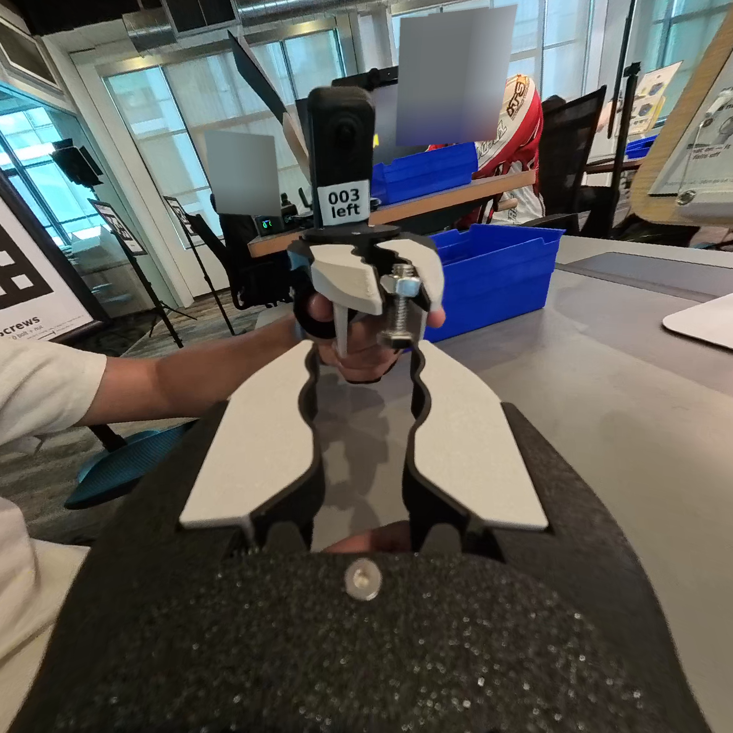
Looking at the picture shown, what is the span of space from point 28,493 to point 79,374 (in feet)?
6.585

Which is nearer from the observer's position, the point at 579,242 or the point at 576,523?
the point at 576,523

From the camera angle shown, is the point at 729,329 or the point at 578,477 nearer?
the point at 578,477

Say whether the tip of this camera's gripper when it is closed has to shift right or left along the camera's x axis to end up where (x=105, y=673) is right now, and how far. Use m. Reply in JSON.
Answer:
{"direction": "left", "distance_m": 0.034}

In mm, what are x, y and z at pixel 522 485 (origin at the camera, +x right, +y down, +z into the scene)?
(35, 26, 68)

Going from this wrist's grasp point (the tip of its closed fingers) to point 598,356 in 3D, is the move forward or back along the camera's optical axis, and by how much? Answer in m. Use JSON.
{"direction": "forward", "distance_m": 0.176}

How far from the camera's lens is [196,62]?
3773mm

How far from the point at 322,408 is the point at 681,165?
16.41 inches

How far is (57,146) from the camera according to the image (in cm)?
276.3

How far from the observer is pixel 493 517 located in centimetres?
6.2

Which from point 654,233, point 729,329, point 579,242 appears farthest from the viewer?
point 654,233

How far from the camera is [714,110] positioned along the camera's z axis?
0.861 feet

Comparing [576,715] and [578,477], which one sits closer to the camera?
[576,715]

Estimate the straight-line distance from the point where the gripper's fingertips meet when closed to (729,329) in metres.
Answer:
0.395

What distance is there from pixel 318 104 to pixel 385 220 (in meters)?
0.604

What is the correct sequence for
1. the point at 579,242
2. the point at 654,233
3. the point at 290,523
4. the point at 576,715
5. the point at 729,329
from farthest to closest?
1. the point at 654,233
2. the point at 579,242
3. the point at 729,329
4. the point at 290,523
5. the point at 576,715

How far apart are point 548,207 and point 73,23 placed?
4903 mm

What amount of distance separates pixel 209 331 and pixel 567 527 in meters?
3.687

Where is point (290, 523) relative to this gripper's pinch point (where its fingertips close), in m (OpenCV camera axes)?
(-0.014, 0.040, -0.083)

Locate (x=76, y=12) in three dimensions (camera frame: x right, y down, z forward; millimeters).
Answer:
(-2857, -3497, 3034)

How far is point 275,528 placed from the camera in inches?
2.33

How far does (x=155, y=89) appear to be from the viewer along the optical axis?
3.788 metres

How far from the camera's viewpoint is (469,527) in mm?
63

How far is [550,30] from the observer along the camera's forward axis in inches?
167.04

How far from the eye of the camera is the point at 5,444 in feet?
0.969

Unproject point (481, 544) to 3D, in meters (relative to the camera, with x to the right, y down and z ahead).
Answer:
(0.024, 0.037, 0.063)

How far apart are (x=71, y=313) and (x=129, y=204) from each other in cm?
464.8
